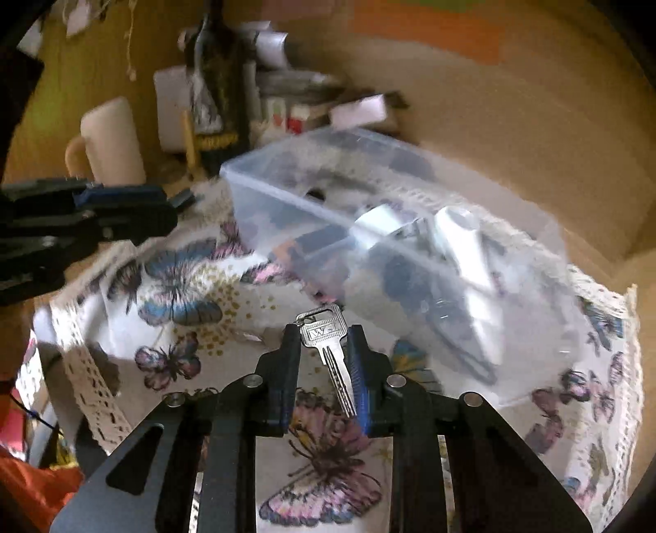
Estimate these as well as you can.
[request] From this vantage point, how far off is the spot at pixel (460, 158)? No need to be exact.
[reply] 11 in.
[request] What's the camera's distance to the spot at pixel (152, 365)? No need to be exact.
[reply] 5 in.
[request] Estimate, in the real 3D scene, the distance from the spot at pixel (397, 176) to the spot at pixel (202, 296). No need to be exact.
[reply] 10 in.
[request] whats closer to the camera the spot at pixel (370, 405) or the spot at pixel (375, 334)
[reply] The spot at pixel (370, 405).
